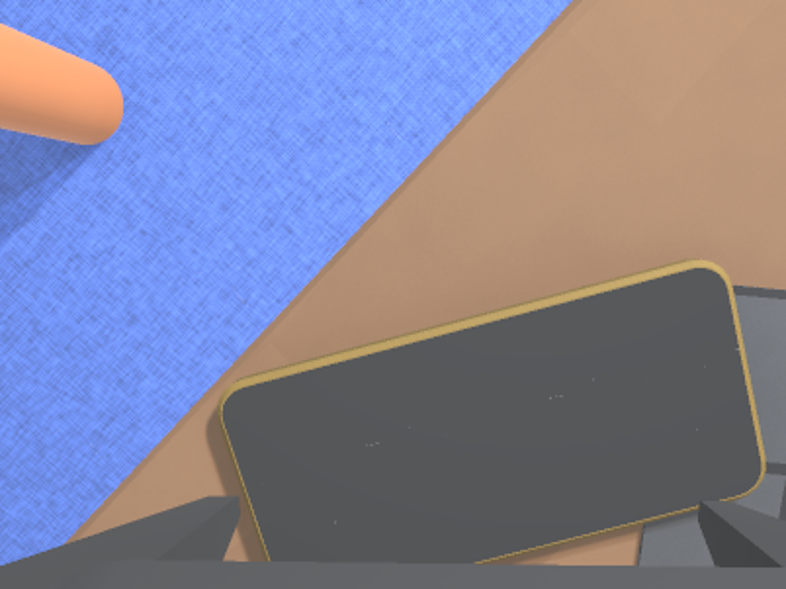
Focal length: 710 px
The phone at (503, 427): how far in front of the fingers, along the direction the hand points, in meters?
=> 0.052 m forward.
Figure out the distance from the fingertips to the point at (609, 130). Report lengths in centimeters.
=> The fingertips are 11.0 cm from the point at (609, 130).
